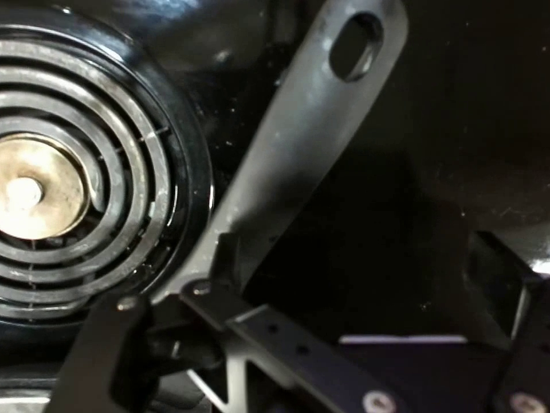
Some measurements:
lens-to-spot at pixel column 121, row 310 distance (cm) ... 10.4
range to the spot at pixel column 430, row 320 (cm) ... 28.7
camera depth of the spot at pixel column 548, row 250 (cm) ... 28.5
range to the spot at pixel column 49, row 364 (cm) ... 25.0
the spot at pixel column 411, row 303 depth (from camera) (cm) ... 28.2
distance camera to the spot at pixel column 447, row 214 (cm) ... 26.8
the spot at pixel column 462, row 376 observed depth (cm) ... 8.6
